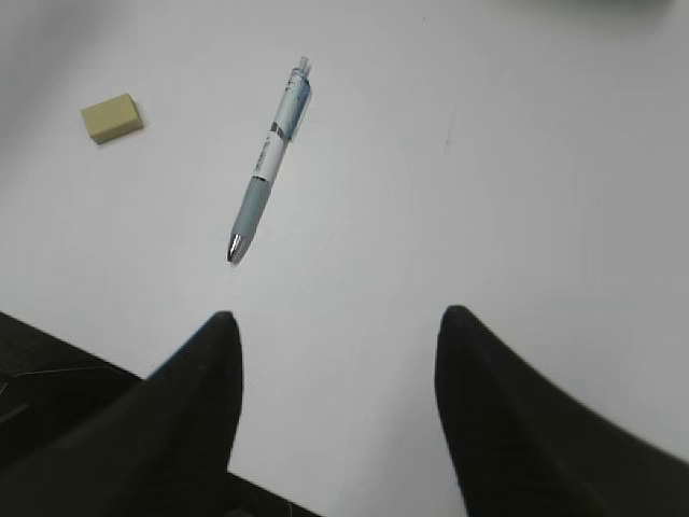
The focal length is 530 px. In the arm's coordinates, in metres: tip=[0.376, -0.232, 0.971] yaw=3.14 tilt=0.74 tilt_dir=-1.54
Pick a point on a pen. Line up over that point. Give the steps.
Pen: pixel (297, 92)
Spot straight below the gripper: (345, 383)
Offset right in the image ~ -0.028 m
Offset up in the image ~ 0.184 m
Image right, in the arm's axes = (cos(yaw), sin(yaw)) = (cos(3.14), sin(3.14)) = (-1.000, 0.002)
Image up, in the arm's axes = (-sin(yaw), cos(yaw)) = (-0.002, -1.000)
Move = offset right * image right + offset up * image up = -0.028 * (-1.000, 0.002) + 0.184 * (-0.002, -1.000) = (0.028, -0.184) m
Target = tip + move = (0.376, -0.232) + (0.028, -0.184) = (0.404, -0.416) m
Length of the move = sqrt(0.028**2 + (-0.184)**2) = 0.186 m
Already lined up (within 0.02 m)? 0.186 >= 0.02, so no
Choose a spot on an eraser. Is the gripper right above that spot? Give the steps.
Eraser: pixel (111, 119)
Spot straight below the gripper: (345, 383)
Offset right in the image ~ -0.144 m
Offset up in the image ~ 0.162 m
Image right, in the arm's axes = (cos(yaw), sin(yaw)) = (cos(3.14), sin(3.14)) = (-1.000, 0.002)
Image up, in the arm's axes = (-sin(yaw), cos(yaw)) = (-0.002, -1.000)
Move = offset right * image right + offset up * image up = -0.144 * (-1.000, 0.002) + 0.162 * (-0.002, -1.000) = (0.144, -0.162) m
Target = tip + move = (0.376, -0.232) + (0.144, -0.162) = (0.520, -0.394) m
Length of the move = sqrt(0.144**2 + (-0.162)**2) = 0.217 m
Lined up (within 0.02 m)? 0.217 >= 0.02, so no
